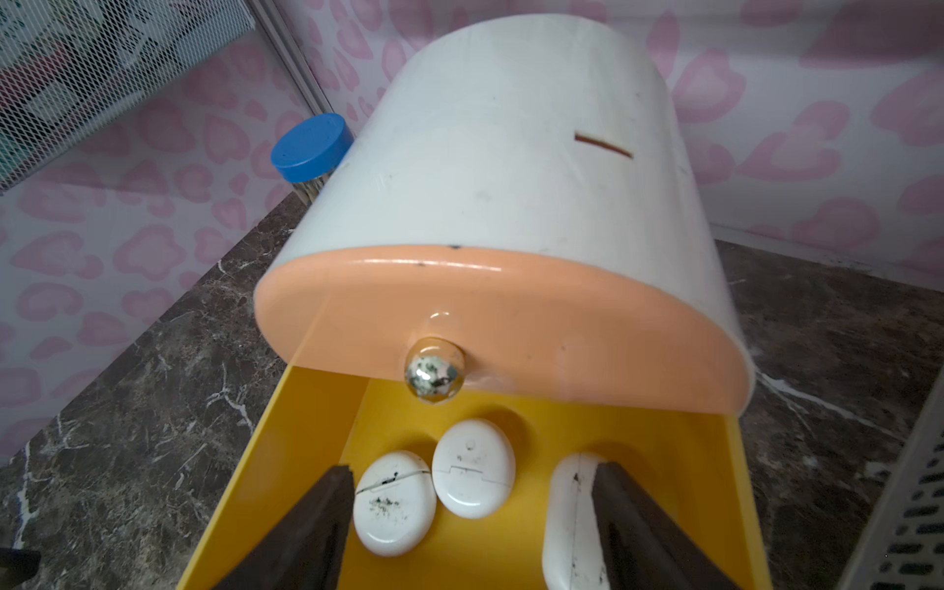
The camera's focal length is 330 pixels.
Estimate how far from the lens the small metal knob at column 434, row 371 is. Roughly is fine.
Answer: 12 cm.
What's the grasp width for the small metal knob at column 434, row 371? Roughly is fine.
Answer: 2 cm.
